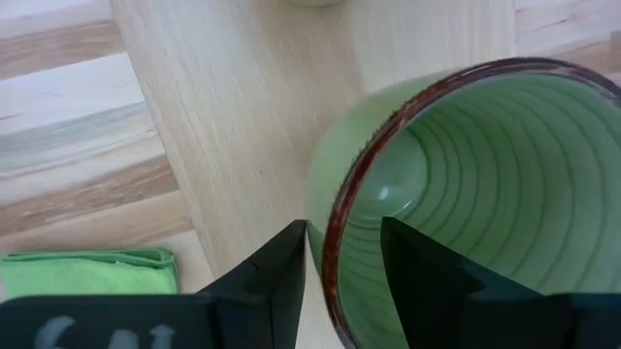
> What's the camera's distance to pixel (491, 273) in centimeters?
It's about 6.5 centimeters away.
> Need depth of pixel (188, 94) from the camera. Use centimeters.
I'd say 15.7 centimeters.
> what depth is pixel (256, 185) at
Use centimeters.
Roughly 17.2 centimeters.
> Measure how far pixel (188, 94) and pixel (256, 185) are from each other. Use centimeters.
roughly 5.8 centimeters
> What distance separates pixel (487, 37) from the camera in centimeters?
17.8 centimeters from the camera.
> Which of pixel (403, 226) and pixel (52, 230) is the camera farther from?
Probably pixel (52, 230).
